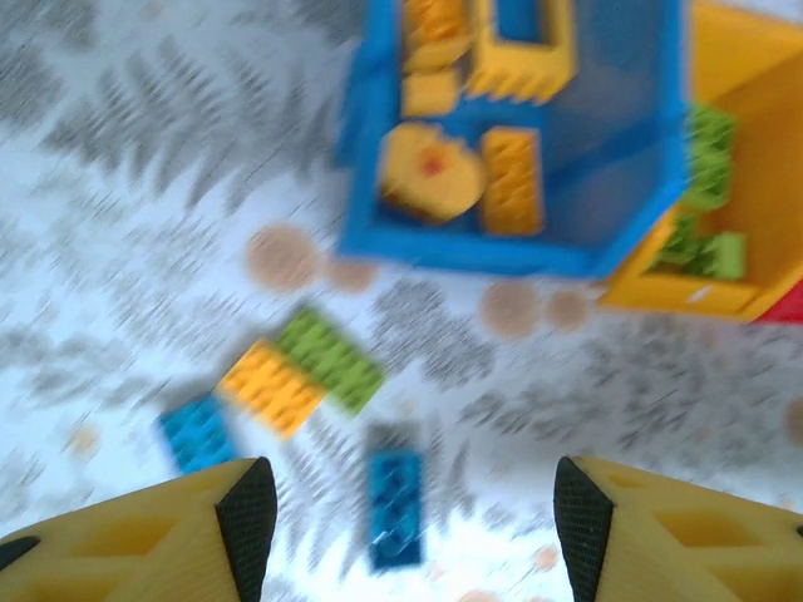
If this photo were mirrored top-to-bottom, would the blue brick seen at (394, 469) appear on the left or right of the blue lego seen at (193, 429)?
right
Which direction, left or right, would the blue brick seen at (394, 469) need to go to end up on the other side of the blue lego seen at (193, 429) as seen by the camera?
left
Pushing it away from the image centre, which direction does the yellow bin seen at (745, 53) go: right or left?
right
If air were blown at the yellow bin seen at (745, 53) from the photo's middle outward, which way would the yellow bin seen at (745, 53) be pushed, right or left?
right
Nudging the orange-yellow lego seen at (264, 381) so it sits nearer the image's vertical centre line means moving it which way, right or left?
right
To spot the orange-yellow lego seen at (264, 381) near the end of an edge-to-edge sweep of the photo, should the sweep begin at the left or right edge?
right
